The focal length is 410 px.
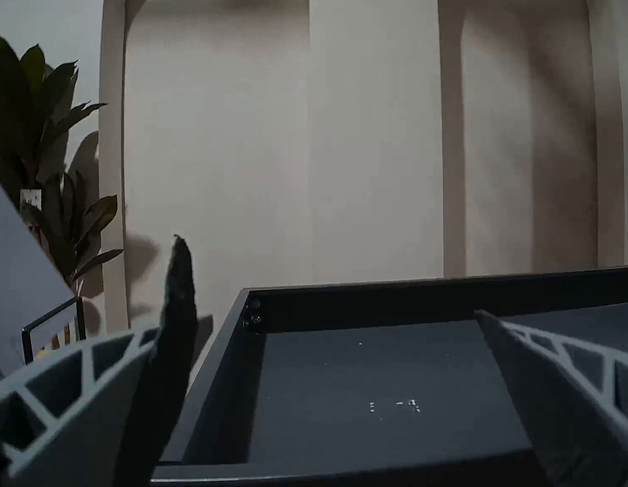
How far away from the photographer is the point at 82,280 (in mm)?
1560

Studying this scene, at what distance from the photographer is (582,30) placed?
1.60 meters

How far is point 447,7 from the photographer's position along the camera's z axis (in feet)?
5.29

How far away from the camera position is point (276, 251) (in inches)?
67.58

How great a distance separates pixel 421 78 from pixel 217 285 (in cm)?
117.3

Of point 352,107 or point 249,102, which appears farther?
point 249,102

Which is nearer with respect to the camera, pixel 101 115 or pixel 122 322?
pixel 101 115

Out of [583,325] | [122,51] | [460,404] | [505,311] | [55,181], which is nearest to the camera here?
[460,404]

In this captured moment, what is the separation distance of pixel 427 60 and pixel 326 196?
650mm

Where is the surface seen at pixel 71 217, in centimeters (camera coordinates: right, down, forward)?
(-88.2, -8.6, 146.2)

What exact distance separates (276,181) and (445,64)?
34.69 inches

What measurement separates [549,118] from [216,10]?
1.52 meters

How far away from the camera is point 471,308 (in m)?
0.52

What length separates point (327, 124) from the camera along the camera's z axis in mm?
1487

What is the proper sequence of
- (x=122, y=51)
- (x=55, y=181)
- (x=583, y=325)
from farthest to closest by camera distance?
(x=122, y=51), (x=55, y=181), (x=583, y=325)

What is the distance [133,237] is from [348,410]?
1617 mm

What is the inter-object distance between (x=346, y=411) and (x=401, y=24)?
1.50 m

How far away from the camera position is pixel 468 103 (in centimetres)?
165.3

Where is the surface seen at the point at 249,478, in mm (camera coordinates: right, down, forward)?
(-27, 96, 165)

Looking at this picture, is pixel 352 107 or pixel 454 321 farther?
pixel 352 107

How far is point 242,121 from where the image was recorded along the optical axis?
166.6 centimetres

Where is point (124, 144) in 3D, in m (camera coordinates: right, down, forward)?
(-0.799, -0.406, 1.686)

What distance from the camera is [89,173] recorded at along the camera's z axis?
1505 mm
